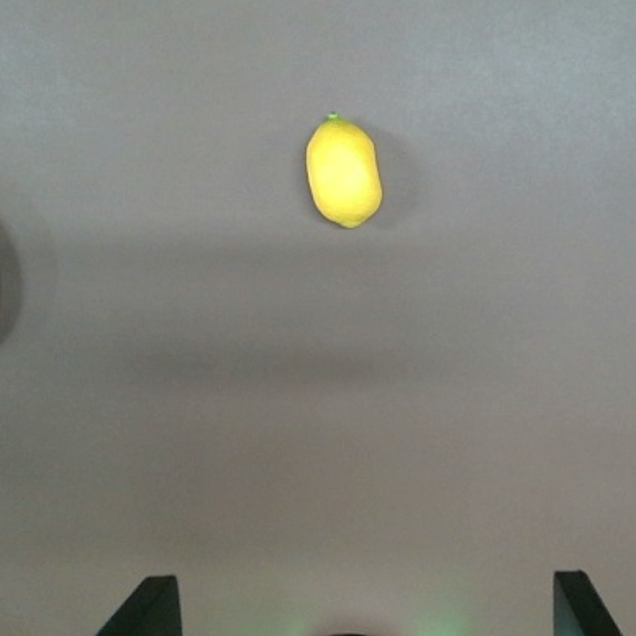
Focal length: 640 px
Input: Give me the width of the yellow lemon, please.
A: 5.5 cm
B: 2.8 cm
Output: A
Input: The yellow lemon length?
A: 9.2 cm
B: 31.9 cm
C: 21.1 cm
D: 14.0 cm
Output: A
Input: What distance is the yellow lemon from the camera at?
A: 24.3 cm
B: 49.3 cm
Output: B
